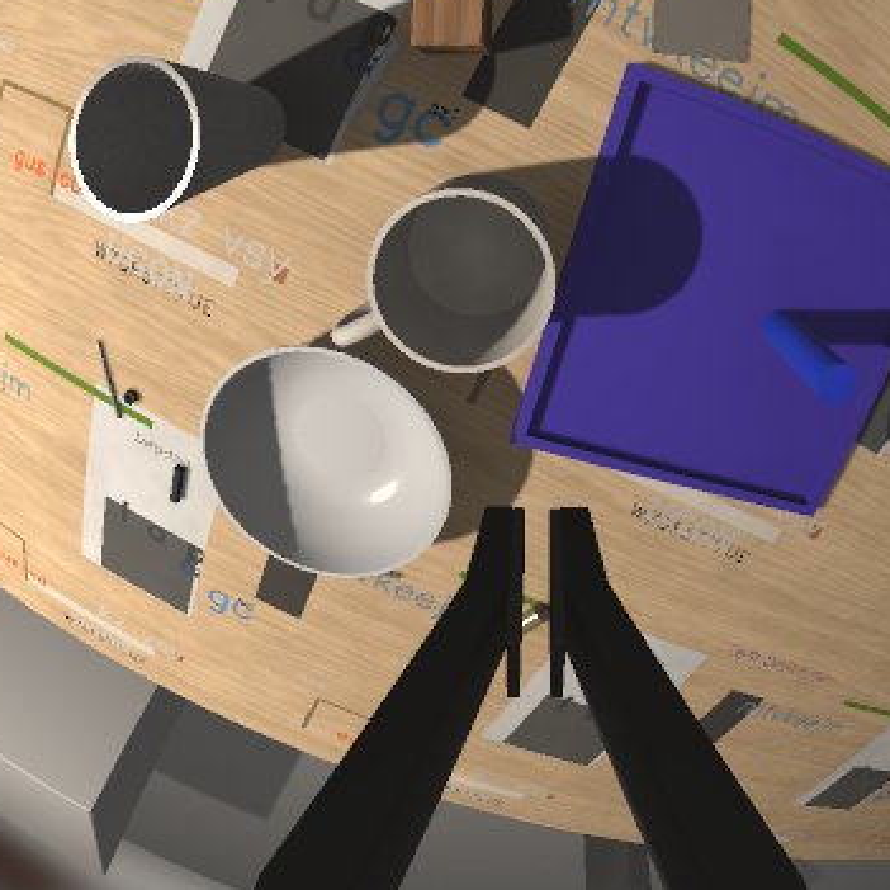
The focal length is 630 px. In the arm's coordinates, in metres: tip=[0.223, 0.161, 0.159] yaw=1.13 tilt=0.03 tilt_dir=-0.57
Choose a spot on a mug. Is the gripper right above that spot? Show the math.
Mug: at (460, 277)
Going straight down, the gripper lands at: (539, 326)
Offset right in the image ≈ -0.043 m
Offset up in the image ≈ 0.003 m
Image right, in the arm's axes = (cos(yaw), sin(yaw)) = (cos(1.13), sin(1.13)) = (0.427, 0.904)
Image up, in the arm's axes = (-sin(yaw), cos(yaw)) = (-0.904, 0.427)
Move = offset right * image right + offset up * image up = -0.043 * (0.427, 0.904) + 0.003 * (-0.904, 0.427) = (-0.021, -0.038) m
Goal = tip + move = (0.223, 0.161) + (-0.021, -0.038) = (0.202, 0.123) m
Length of the move = sqrt((-0.021)^2 + (-0.038)^2) = 0.043 m
Lined up (within 0.02 m)? 0.043 >= 0.02, so no
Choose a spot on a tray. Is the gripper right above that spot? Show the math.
Tray: at (703, 285)
Going straight down, the gripper lands at: (539, 326)
Offset right in the image ≈ 0.089 m
Offset up in the image ≈ 0.001 m
Image right, in the arm's axes = (cos(yaw), sin(yaw)) = (cos(1.13), sin(1.13)) = (0.427, 0.904)
Image up, in the arm's axes = (-sin(yaw), cos(yaw)) = (-0.904, 0.427)
Move = offset right * image right + offset up * image up = 0.089 * (0.427, 0.904) + 0.001 * (-0.904, 0.427) = (0.037, 0.081) m
Goal = tip + move = (0.223, 0.161) + (0.037, 0.081) = (0.260, 0.242) m
Length of the move = sqrt(0.037^2 + 0.081^2) = 0.089 m
Lined up (within 0.02 m)? 0.089 >= 0.02, so no
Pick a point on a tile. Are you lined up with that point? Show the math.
Tile: at (701, 11)
Going straight down, the gripper lands at: (539, 326)
Offset right in the image ≈ 0.081 m
Offset up in the image ≈ 0.150 m
Image right, in the arm's axes = (cos(yaw), sin(yaw)) = (cos(1.13), sin(1.13)) = (0.427, 0.904)
Image up, in the arm's axes = (-sin(yaw), cos(yaw)) = (-0.904, 0.427)
Move = offset right * image right + offset up * image up = 0.081 * (0.427, 0.904) + 0.150 * (-0.904, 0.427) = (-0.101, 0.137) m
Goal = tip + move = (0.223, 0.161) + (-0.101, 0.137) = (0.122, 0.298) m
Length of the move = sqrt((-0.101)^2 + 0.137^2) = 0.170 m
Lined up (within 0.02 m)? 0.170 >= 0.02, so no
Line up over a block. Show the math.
Block: at (452, 6)
Going straight down, the gripper lands at: (539, 326)
Offset right in the image ≈ -0.040 m
Offset up in the image ≈ 0.140 m
Image right, in the arm's axes = (cos(yaw), sin(yaw)) = (cos(1.13), sin(1.13)) = (0.427, 0.904)
Image up, in the arm's axes = (-sin(yaw), cos(yaw)) = (-0.904, 0.427)
Move = offset right * image right + offset up * image up = -0.040 * (0.427, 0.904) + 0.140 * (-0.904, 0.427) = (-0.144, 0.024) m
Goal = tip + move = (0.223, 0.161) + (-0.144, 0.024) = (0.079, 0.185) m
Length of the move = sqrt((-0.144)^2 + 0.024^2) = 0.146 m
Lined up to begin with (within 0.02 m)? 0.146 >= 0.02, so no
